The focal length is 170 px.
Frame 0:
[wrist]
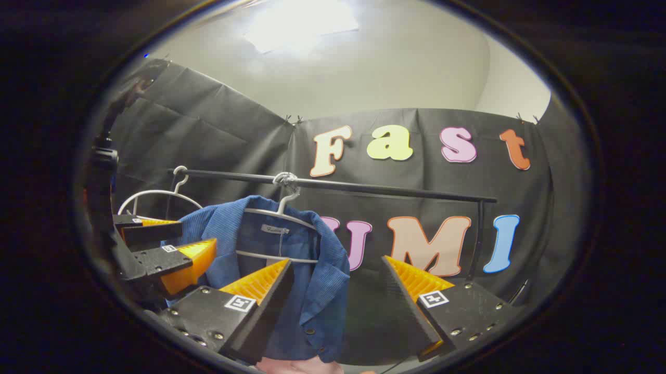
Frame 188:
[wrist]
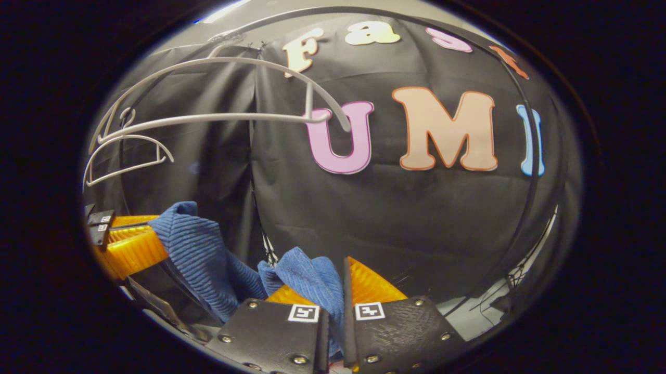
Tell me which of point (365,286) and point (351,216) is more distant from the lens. Point (351,216).
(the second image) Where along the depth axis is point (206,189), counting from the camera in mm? 534 millimeters.
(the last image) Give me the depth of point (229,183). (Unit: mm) 640 millimeters.
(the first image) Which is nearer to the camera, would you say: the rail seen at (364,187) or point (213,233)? Point (213,233).
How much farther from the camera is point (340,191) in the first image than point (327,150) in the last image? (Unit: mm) 240 millimeters.
